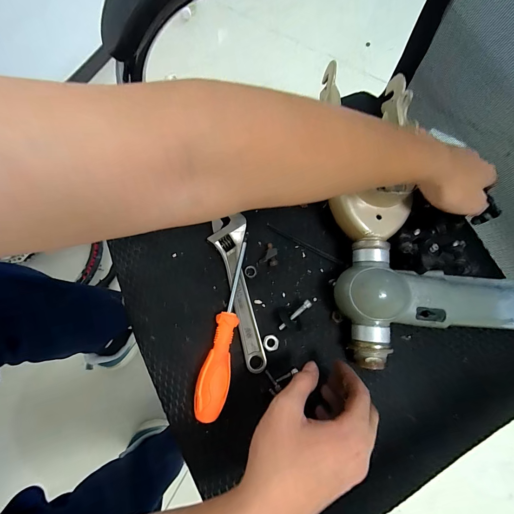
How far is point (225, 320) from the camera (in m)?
0.298
